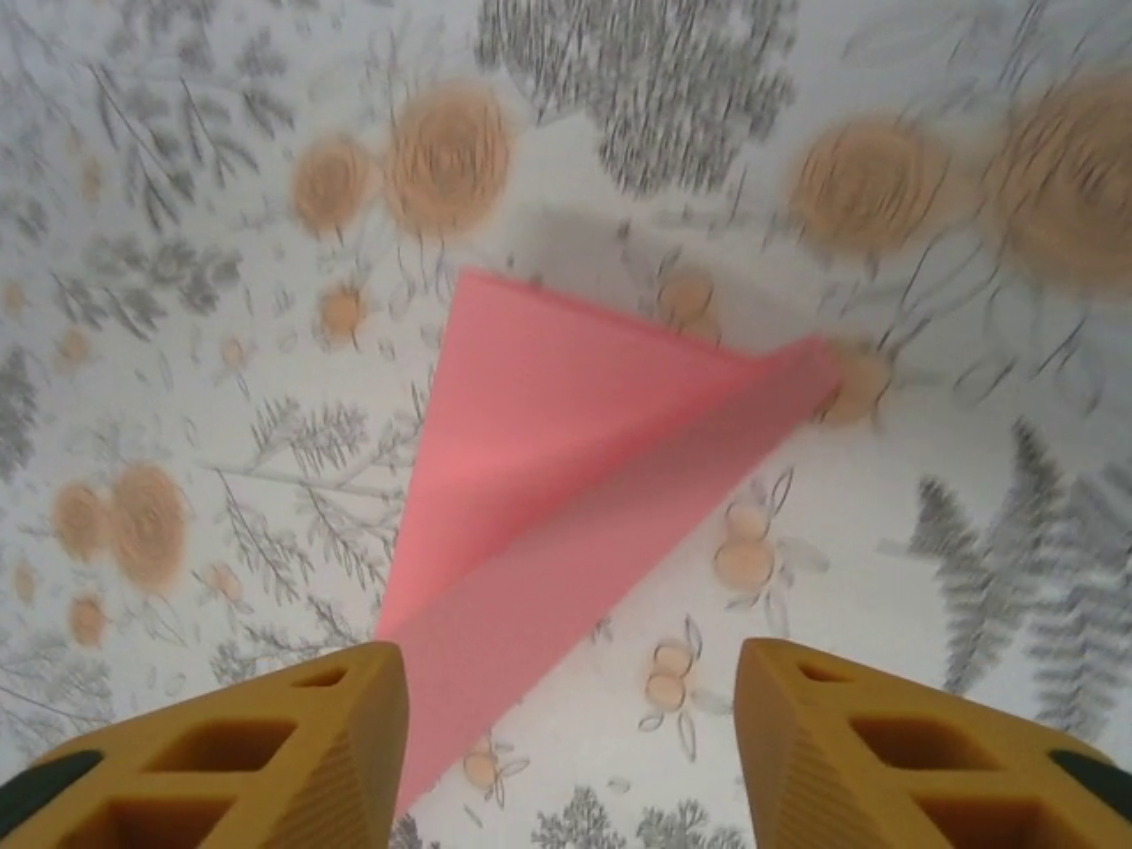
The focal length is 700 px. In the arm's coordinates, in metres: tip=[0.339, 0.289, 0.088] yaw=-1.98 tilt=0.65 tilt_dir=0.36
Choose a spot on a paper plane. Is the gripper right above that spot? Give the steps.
Paper plane: pixel (566, 504)
Going straight down, the gripper lands at: (721, 570)
Offset right in the picture ≈ -0.031 m
Offset up in the picture ≈ 0.015 m
Picture right, in the arm's axes = (cos(yaw), sin(yaw)) = (cos(-1.98), sin(-1.98)) = (-0.398, -0.917)
Picture up, in the arm's axes = (-sin(yaw), cos(yaw)) = (0.917, -0.398)
Move = offset right × picture right + offset up × picture up = -0.031 × (-0.398, -0.917) + 0.015 × (0.917, -0.398) = (0.026, 0.022) m
Target = tip + move = (0.339, 0.289) + (0.026, 0.022) = (0.365, 0.311) m
Length of the move = √(0.026² + 0.022²) = 0.034 m
Lined up (within 0.02 m)? 0.034 ≥ 0.02, so no
